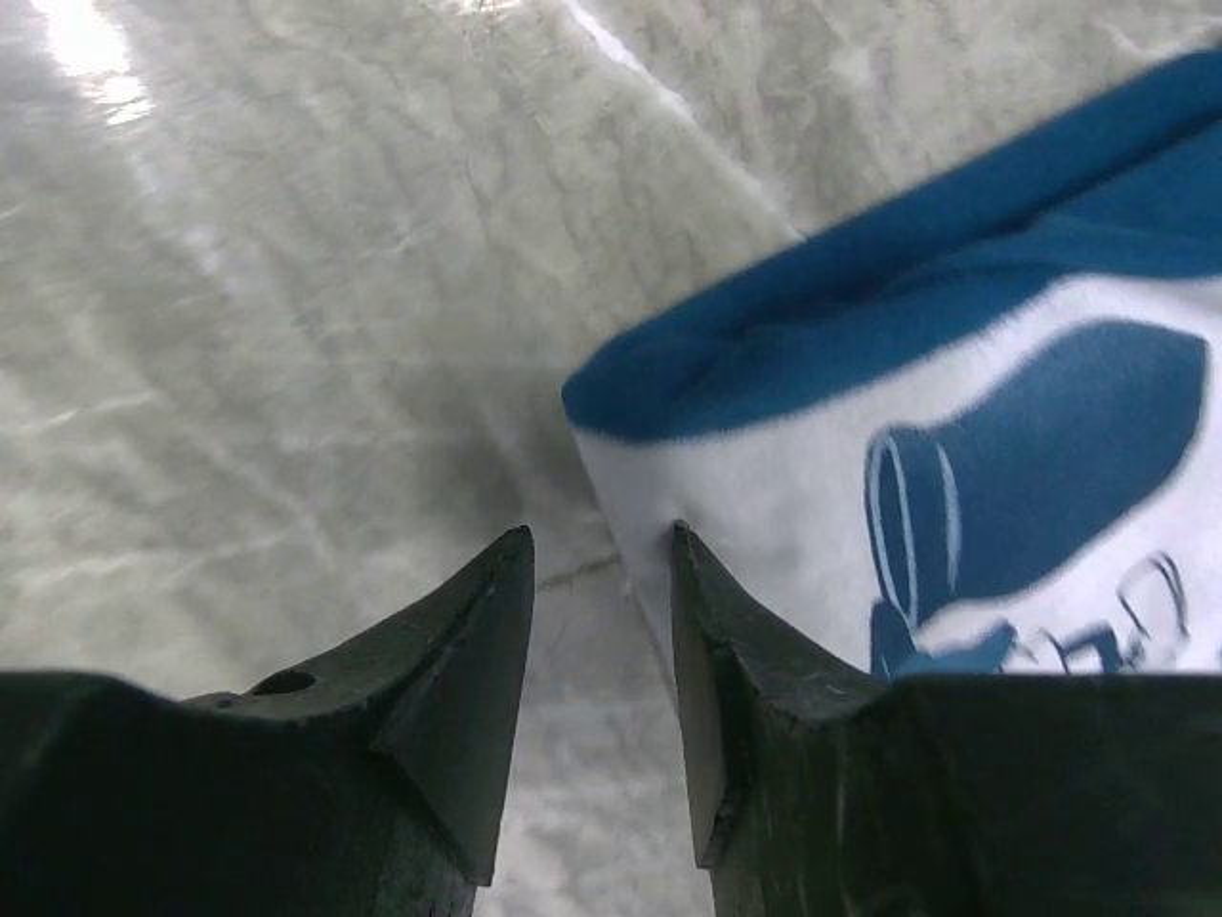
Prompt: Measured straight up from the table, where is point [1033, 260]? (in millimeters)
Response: 33

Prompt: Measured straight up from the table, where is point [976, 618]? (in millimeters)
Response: 33

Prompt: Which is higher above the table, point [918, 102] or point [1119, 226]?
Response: point [1119, 226]

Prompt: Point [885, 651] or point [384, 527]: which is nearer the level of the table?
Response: point [384, 527]

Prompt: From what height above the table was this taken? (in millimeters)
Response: 134

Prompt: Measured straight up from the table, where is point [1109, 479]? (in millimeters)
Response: 33

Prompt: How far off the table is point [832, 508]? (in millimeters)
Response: 32

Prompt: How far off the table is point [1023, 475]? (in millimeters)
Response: 34

